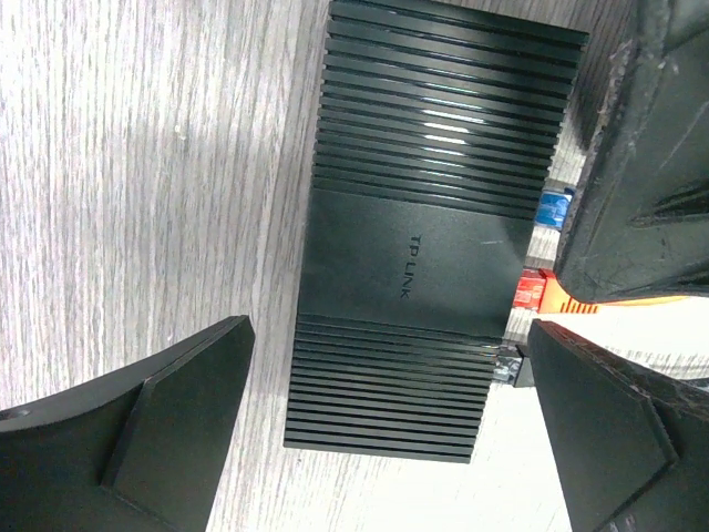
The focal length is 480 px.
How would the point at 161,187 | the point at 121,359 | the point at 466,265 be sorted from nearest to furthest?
1. the point at 466,265
2. the point at 161,187
3. the point at 121,359

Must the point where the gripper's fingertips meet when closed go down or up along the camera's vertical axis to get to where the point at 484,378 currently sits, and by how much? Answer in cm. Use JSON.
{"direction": "down", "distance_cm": 1.8}

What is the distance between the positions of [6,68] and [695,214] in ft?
0.594

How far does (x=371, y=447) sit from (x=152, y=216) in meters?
0.106

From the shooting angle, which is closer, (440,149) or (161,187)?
(440,149)

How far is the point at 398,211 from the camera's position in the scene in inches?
5.23

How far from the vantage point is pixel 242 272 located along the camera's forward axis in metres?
0.169

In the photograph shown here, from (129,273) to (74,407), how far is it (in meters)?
0.096

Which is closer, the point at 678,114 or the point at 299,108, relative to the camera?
the point at 678,114

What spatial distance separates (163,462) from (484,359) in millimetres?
96

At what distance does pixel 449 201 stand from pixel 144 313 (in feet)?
0.376

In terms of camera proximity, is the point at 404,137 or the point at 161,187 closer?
the point at 404,137

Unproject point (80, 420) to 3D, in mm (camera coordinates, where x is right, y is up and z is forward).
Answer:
(-40, -23, 74)

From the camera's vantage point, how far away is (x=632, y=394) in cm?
8.0

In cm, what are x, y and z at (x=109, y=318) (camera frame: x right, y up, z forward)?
(-8.6, -1.9, 17.6)

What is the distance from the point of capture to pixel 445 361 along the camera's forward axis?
0.493 ft

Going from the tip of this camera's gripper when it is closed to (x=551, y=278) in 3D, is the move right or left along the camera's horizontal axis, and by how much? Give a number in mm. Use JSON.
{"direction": "right", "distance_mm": 53}

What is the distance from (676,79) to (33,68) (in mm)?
164

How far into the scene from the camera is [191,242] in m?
0.165

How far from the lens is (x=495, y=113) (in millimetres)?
122

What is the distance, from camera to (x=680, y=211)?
8.3cm

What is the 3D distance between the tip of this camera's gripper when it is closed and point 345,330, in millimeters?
13

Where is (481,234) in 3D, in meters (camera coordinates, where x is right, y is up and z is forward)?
(0.036, 0.009, 0.135)

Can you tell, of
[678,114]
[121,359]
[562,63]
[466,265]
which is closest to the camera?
[678,114]

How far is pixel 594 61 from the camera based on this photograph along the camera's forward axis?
14.1cm

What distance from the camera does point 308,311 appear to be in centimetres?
14.5

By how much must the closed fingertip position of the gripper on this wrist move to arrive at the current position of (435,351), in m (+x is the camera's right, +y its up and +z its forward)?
(0.015, -0.008, 0.001)
